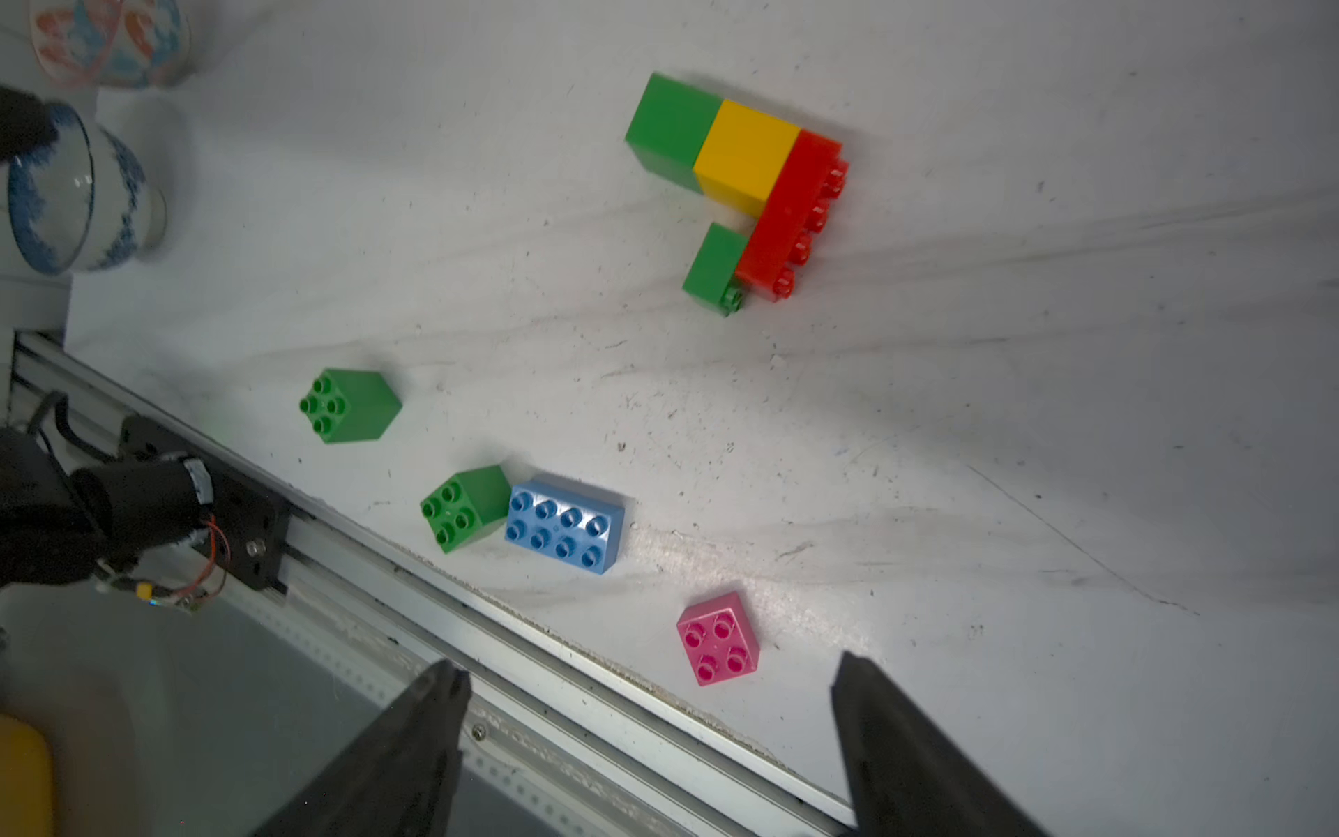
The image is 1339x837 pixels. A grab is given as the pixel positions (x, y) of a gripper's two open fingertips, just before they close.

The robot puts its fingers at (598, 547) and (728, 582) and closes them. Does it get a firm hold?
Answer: No

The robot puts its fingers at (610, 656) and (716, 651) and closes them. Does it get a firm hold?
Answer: No

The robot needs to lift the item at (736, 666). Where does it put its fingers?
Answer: [[674, 649], [770, 617]]

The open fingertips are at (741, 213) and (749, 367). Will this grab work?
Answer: No

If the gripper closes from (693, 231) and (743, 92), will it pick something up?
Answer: Yes

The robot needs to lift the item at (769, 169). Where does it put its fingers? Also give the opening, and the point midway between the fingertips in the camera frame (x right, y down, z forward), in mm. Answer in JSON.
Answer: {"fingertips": [[695, 222], [790, 117]], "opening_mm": 63, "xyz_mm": [46, -116, 236]}

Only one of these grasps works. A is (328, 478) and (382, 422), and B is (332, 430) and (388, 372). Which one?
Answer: B

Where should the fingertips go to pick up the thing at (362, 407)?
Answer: [[344, 458], [401, 382]]

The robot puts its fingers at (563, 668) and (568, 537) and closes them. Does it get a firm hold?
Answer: No

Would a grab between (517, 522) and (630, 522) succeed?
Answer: No

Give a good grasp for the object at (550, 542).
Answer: [[529, 561], [536, 463]]

